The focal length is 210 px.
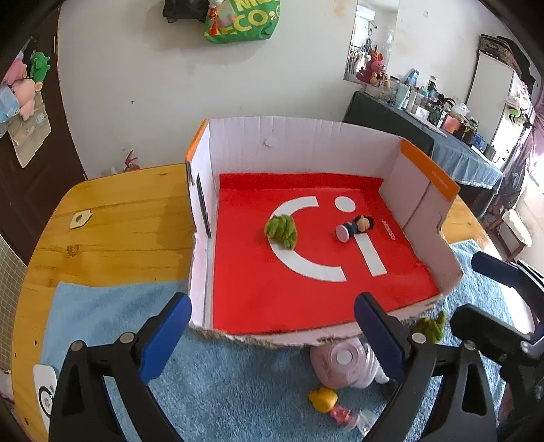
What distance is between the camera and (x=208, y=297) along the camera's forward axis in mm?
183

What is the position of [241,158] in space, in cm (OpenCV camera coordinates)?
(-4.1, -10.0, 25.6)

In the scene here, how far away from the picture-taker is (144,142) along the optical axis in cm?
101.0

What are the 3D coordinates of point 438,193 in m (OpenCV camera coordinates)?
(0.205, -0.052, 0.193)

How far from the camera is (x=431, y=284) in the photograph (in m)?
0.195

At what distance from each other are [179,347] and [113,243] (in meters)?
0.174

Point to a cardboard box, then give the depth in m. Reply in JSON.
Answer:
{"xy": [306, 146], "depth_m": 0.256}

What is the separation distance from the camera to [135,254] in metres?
0.215

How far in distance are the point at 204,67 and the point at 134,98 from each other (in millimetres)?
427

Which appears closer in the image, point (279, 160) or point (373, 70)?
point (279, 160)

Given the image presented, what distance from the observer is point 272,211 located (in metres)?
0.267

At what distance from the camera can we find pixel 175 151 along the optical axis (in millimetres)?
1118

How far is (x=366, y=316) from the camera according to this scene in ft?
0.305

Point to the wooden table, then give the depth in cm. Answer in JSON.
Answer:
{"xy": [119, 221], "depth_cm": 24.7}

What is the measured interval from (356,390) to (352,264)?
0.137 m

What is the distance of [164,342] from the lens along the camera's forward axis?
7.4 centimetres

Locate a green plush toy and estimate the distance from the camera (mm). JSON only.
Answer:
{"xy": [281, 231], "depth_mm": 218}

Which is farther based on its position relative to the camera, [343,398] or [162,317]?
[343,398]

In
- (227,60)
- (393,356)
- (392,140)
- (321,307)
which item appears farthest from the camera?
(227,60)

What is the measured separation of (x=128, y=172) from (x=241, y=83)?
0.899 m

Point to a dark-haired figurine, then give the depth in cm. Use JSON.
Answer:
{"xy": [355, 227], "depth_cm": 24.3}
